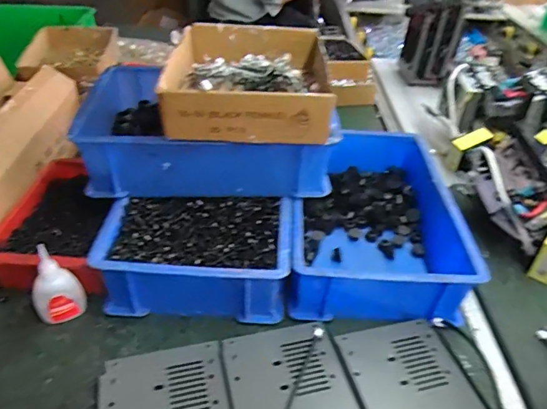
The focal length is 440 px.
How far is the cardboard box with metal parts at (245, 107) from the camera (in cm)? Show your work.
Edges: (155, 88), (335, 96)
Real size ≈ 21.7 cm
Size in the image = √((335 - 155)² + (96 - 88)²) = 180 px
Distance from the camera = focal length · real size / size in the image = 440 · 21.7 / 180 = 53.0 cm
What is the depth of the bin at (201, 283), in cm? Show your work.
Edges: (87, 261), (291, 261)
Real size ≈ 23.2 cm
Size in the image = 291 - 87 = 204 px
Distance from the camera = focal length · real size / size in the image = 440 · 23.2 / 204 = 50.0 cm
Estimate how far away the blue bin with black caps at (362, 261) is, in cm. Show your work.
Edges: (291, 272), (490, 272)
Real size ≈ 26.4 cm
Size in the image = 490 - 291 = 199 px
Distance from the camera = focal length · real size / size in the image = 440 · 26.4 / 199 = 58.4 cm
